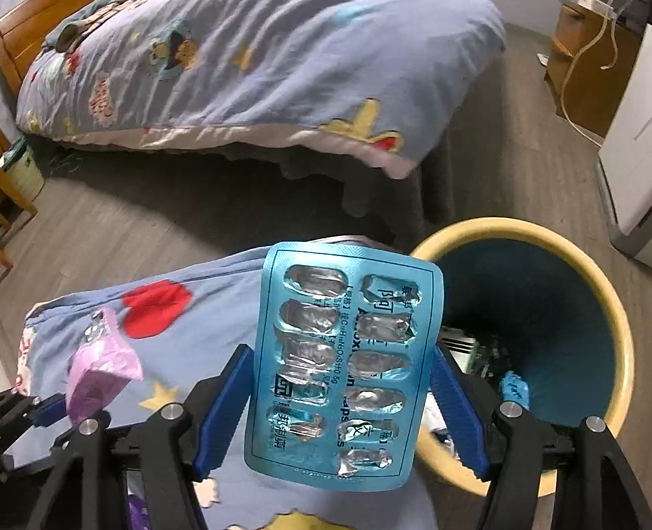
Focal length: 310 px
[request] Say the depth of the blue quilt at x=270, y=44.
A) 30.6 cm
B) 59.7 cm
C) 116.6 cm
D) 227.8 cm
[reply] A
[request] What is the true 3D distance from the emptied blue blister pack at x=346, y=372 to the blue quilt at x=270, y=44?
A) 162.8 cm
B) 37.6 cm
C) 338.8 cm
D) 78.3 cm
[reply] B
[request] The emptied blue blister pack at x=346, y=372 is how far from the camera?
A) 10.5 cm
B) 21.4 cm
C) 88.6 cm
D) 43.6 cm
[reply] A
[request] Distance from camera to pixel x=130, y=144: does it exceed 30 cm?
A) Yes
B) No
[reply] A
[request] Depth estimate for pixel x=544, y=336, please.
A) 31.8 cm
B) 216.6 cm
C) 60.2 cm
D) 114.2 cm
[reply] A
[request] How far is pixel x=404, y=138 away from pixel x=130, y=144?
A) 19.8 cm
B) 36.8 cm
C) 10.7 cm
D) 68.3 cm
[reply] D
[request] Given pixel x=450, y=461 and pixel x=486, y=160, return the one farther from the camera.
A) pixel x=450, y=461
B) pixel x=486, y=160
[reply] B
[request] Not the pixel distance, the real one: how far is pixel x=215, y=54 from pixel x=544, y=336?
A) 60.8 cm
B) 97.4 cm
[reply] A
